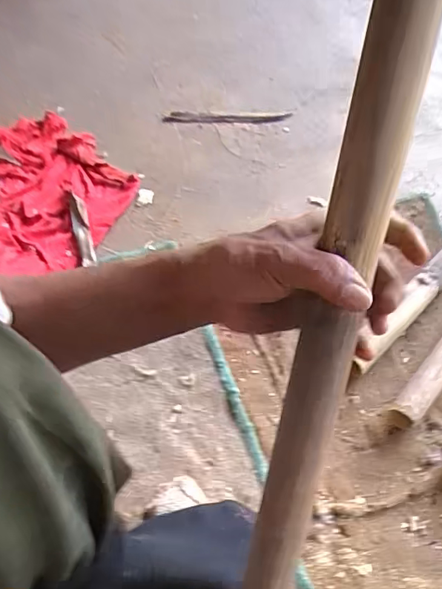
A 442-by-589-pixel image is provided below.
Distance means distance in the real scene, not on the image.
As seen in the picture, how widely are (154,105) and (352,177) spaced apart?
0.759 m

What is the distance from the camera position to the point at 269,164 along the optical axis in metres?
0.903

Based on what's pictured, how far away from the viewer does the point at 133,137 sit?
38.02 inches

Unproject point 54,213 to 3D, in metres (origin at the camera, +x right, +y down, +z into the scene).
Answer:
(-0.235, -0.097, 0.865)

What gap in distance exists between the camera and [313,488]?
1.124 feet

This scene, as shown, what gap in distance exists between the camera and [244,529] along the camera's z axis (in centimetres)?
46.9

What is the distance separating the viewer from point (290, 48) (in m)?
1.074

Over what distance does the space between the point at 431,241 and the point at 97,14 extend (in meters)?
0.776

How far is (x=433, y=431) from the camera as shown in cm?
57.3

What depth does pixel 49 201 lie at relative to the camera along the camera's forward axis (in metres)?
0.882

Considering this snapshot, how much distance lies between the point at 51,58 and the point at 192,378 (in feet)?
2.365

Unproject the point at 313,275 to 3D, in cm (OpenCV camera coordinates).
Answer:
(6.3, -0.8, 31.2)

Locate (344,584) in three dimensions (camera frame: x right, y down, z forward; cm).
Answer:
(14.6, 34.9, 48.3)

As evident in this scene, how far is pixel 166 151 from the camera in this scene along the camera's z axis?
94.5cm

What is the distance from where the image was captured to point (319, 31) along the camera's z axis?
1.085 meters
